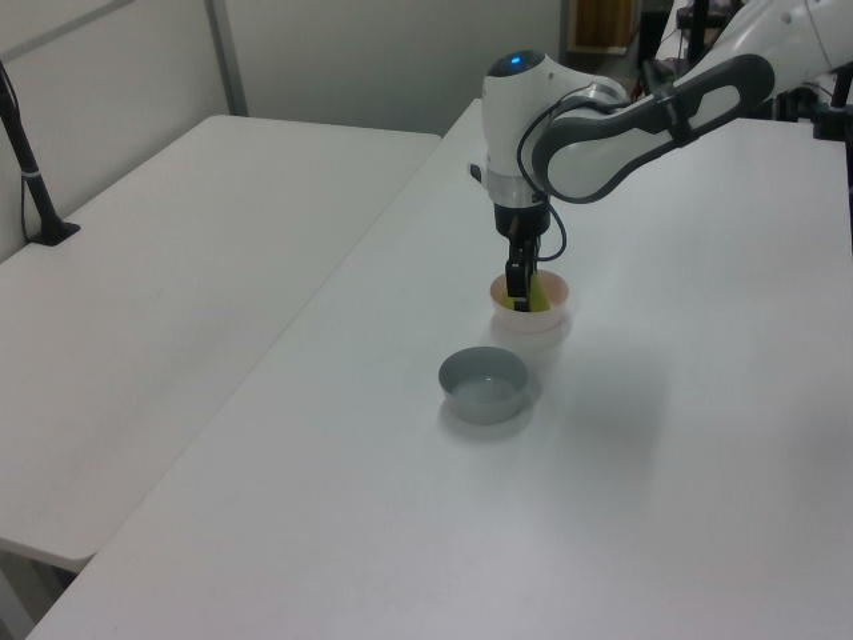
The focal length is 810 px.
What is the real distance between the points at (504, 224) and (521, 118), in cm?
16.0
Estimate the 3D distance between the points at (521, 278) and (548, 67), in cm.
27.3
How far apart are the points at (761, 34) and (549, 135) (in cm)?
22.9
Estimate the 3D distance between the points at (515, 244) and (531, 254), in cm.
3.5
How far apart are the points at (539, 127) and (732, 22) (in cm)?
23.6
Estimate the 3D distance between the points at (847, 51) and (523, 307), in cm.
49.9
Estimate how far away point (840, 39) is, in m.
0.79
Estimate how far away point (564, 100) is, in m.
0.94
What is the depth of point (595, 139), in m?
0.86
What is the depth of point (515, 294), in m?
1.10
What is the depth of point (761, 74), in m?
0.81
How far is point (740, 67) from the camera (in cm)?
80.6
